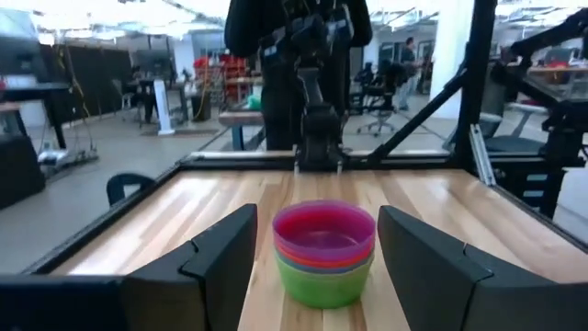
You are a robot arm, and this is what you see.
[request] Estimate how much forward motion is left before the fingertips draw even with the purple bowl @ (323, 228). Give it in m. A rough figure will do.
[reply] 0.25 meters.
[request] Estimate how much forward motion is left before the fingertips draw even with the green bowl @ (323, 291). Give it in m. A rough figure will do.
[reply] 0.15 meters.
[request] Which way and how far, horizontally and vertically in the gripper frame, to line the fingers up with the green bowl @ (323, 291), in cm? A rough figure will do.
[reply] In the end effector's frame, pointing the fingers straight at the green bowl @ (323, 291) calls for a shift of 2 centimeters right and 17 centimeters down.
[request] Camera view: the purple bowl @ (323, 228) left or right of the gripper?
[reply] From what I can see, right.
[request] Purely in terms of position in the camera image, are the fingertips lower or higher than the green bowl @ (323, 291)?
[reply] The fingertips are higher in the camera image.
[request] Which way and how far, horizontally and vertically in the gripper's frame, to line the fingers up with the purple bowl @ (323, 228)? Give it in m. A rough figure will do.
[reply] It's 0.03 meters right and 0.15 meters down in the gripper's frame.
